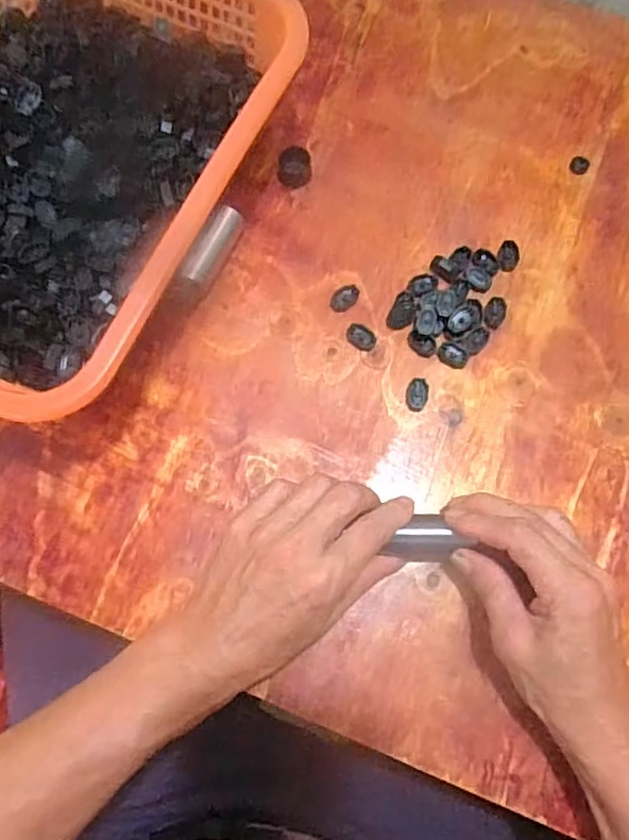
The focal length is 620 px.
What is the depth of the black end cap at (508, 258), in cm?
45.5
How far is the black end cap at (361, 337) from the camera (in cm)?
44.0
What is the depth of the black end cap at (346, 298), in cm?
44.7
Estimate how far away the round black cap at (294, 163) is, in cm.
47.1
